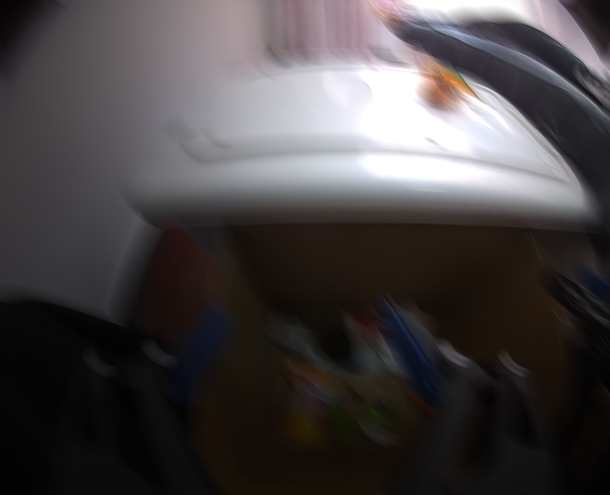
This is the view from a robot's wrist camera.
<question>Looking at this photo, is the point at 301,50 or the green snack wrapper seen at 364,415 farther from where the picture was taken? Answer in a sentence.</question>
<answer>Of the point at 301,50 and the green snack wrapper seen at 364,415, the more remote from the camera is the point at 301,50.</answer>
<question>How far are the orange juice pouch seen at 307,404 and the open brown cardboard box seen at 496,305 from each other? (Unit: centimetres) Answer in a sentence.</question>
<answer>As the crow flies, the orange juice pouch seen at 307,404 to the open brown cardboard box seen at 496,305 is 35.0 cm.</answer>
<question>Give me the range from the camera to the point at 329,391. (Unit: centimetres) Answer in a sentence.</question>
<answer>The camera is separated from the point at 329,391 by 36.1 cm.</answer>
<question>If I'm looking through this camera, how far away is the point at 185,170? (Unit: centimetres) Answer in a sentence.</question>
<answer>The point at 185,170 has a depth from the camera of 20.4 cm.</answer>
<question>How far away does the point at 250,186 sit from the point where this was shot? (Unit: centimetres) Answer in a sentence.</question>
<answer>From the lens, the point at 250,186 is about 17.2 cm away.</answer>
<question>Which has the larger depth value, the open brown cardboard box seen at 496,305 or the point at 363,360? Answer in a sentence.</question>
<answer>Given the open brown cardboard box seen at 496,305 and the point at 363,360, the farther one from the lens is the point at 363,360.</answer>
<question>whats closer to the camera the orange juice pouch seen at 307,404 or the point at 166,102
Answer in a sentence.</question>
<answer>Of the orange juice pouch seen at 307,404 and the point at 166,102, the camera is closer to the orange juice pouch seen at 307,404.</answer>
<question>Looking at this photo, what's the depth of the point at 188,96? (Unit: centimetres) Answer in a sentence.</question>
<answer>The distance from the camera to the point at 188,96 is 63.7 cm.</answer>
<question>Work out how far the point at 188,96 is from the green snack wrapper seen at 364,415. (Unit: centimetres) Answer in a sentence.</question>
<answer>distance from the point at 188,96 to the green snack wrapper seen at 364,415 is roughly 103.6 cm</answer>
